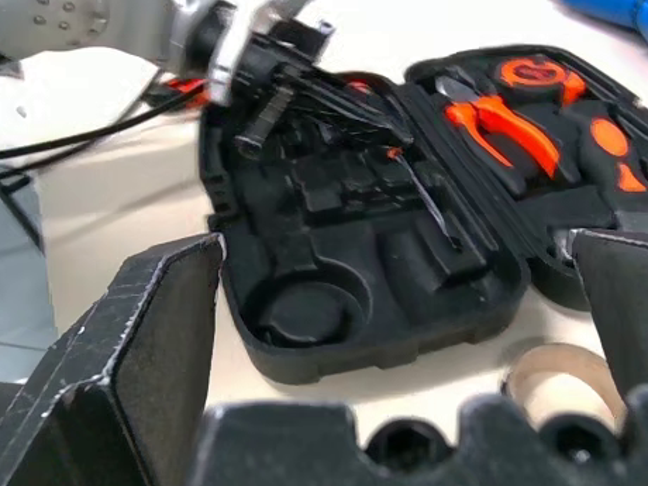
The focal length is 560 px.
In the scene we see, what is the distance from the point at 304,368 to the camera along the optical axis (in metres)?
0.23

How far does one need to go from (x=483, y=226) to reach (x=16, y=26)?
25.9cm

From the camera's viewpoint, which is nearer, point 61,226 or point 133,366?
point 133,366

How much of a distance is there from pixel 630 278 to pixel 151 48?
30.0 cm

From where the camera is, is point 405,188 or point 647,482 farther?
point 405,188

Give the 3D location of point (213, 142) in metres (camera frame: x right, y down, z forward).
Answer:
(-0.067, -0.062, 0.347)

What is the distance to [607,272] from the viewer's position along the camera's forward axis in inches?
3.46

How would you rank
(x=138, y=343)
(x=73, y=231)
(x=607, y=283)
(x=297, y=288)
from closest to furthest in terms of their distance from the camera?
1. (x=138, y=343)
2. (x=607, y=283)
3. (x=297, y=288)
4. (x=73, y=231)

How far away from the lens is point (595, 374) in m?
0.23

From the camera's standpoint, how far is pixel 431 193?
31.2cm

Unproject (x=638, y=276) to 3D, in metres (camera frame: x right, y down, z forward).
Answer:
(0.046, 0.005, 0.078)

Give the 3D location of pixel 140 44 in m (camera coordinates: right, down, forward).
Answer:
(-0.102, -0.111, 0.316)

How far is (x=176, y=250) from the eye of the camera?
0.09 metres

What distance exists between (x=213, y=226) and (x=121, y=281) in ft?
0.65

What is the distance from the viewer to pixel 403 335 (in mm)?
237

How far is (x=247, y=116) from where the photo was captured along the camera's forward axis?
0.36 metres

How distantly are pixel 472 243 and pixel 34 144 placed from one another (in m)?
0.32

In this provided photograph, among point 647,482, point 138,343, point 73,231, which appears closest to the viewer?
point 647,482

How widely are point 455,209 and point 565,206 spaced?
0.06 m

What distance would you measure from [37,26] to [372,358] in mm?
237

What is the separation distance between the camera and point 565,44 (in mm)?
490

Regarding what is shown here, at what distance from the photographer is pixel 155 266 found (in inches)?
2.97
